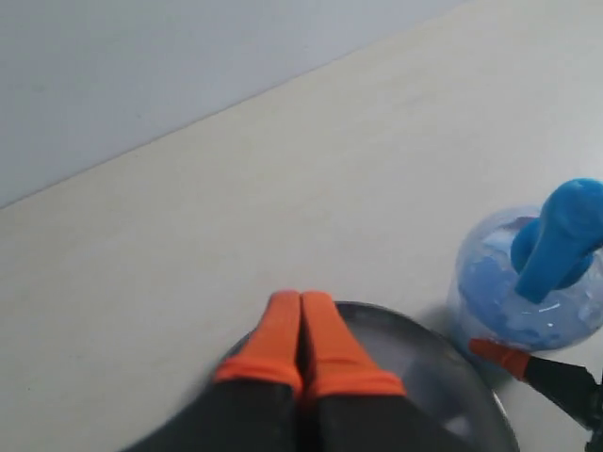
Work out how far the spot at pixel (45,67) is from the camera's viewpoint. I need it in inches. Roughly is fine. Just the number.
18
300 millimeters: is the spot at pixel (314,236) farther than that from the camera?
Yes.
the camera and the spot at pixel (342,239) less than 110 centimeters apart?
Yes.
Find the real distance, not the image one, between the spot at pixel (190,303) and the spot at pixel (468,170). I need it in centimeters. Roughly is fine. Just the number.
35
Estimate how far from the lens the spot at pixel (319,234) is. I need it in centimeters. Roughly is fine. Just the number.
50
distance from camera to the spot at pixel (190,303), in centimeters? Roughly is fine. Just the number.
46
